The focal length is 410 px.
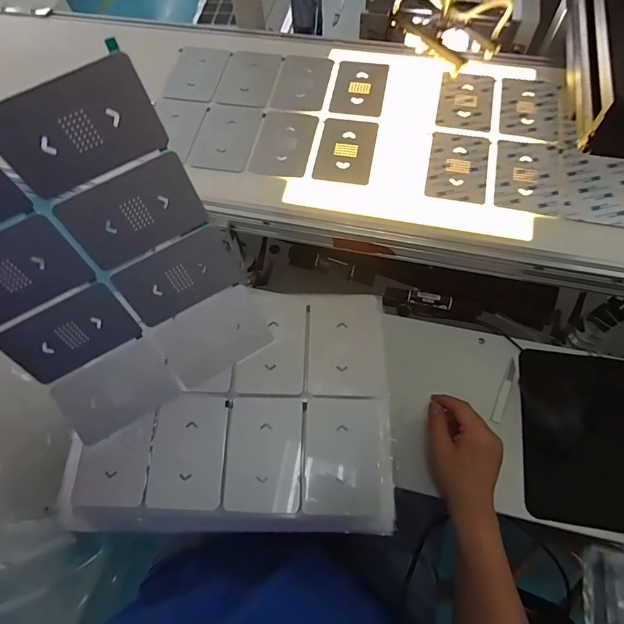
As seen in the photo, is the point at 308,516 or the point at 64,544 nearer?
the point at 308,516

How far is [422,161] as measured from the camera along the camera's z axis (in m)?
0.52

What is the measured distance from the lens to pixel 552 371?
21.56 inches

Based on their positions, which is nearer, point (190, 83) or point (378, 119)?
point (378, 119)

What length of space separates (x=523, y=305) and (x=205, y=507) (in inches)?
19.71

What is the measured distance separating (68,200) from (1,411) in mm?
413

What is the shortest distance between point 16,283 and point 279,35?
56.9 cm

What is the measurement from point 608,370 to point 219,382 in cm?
51.6

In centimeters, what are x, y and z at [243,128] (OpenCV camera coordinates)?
(-9.6, -25.4, 56.7)

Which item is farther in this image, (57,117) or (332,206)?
(332,206)

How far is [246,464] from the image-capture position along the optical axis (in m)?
0.43

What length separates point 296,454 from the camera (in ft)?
1.42

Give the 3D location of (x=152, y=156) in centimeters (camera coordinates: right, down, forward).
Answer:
(-13.8, -13.4, 35.0)

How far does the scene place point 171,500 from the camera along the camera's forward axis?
421 mm

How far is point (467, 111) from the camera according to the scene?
1.834ft

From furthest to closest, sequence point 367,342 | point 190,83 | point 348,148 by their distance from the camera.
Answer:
point 190,83
point 348,148
point 367,342

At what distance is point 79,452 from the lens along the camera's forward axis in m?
0.44

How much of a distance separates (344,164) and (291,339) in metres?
0.24

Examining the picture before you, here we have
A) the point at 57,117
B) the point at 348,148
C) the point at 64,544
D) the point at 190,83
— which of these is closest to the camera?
the point at 57,117

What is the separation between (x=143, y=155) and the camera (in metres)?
0.35

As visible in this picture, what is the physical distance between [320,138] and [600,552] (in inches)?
24.63

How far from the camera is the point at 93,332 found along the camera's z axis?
16.70 inches

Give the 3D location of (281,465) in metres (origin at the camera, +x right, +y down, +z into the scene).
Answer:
(-0.032, 0.163, 0.430)
